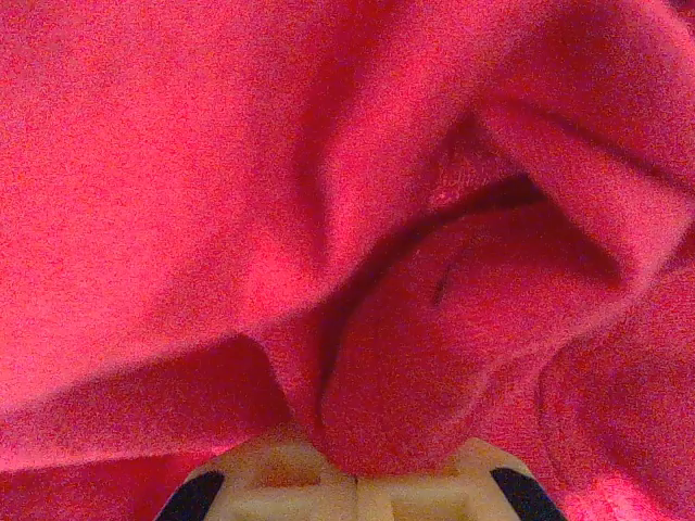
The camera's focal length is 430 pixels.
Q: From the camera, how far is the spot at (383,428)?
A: Around 6.1 centimeters.
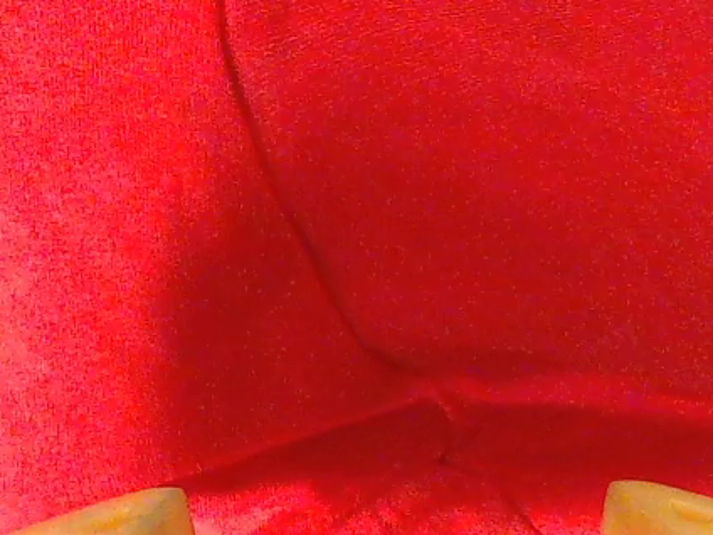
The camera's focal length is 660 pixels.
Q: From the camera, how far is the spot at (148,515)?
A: Around 8.2 centimeters.
